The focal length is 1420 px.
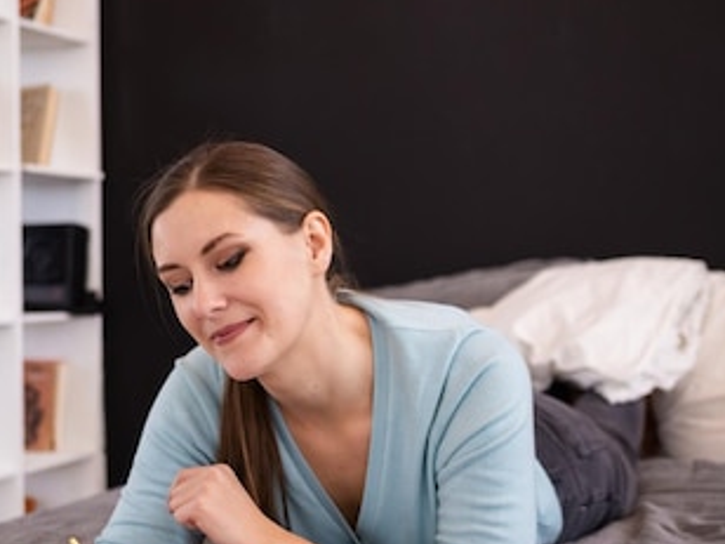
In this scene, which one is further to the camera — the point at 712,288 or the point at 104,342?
the point at 104,342

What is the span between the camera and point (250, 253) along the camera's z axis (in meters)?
1.62

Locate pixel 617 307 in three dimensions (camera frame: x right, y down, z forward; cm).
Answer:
(50, 7, 287)

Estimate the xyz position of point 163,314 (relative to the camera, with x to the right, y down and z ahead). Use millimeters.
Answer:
(-575, 122, 4079)

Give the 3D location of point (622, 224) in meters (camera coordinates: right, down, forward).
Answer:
(0.64, -0.12, 3.59)

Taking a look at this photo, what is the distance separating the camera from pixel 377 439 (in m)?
1.71

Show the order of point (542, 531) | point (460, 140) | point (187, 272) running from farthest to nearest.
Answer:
point (460, 140) > point (542, 531) > point (187, 272)

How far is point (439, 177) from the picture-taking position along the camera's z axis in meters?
3.77

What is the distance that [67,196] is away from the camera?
161 inches

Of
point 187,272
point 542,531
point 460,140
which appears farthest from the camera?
point 460,140

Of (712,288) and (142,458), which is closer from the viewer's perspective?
(142,458)

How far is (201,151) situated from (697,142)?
2.06 m

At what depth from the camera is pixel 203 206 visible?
1.62 meters

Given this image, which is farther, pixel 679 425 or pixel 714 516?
pixel 679 425

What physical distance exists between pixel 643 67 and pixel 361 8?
2.53 ft

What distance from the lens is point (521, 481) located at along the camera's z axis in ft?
5.41

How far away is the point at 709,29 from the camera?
11.5 ft

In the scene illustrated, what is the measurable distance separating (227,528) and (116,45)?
109 inches

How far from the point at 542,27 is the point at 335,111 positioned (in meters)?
0.60

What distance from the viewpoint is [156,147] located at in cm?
409

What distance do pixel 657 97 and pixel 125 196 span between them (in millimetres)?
1531

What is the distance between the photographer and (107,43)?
163 inches

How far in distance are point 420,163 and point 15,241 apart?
1090 mm
